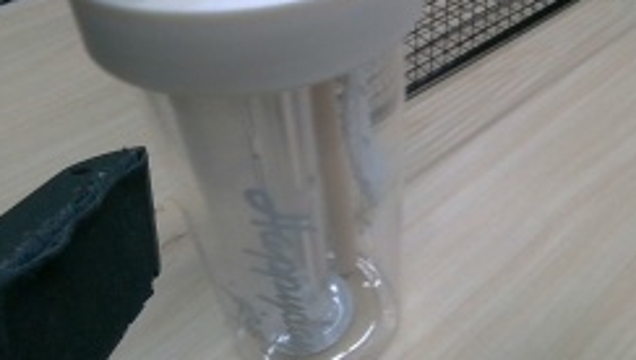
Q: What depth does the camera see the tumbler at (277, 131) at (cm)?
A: about 13.0 centimetres
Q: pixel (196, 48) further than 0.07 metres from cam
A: yes
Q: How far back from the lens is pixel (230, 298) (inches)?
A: about 7.5 inches
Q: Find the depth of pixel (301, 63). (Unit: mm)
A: about 111 millimetres
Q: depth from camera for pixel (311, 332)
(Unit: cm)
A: about 19.8 centimetres
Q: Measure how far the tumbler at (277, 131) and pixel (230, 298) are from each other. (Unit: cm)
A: about 8.0 centimetres
